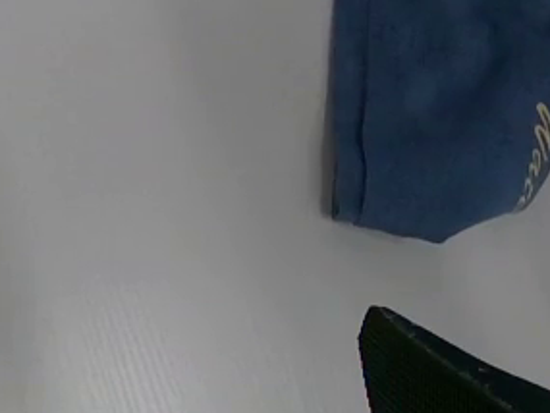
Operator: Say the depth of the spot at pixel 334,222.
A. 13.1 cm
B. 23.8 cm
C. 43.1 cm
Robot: C
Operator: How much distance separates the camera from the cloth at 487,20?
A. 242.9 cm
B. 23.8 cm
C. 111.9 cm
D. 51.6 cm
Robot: D
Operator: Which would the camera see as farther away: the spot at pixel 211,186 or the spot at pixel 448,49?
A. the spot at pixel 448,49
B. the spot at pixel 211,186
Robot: A
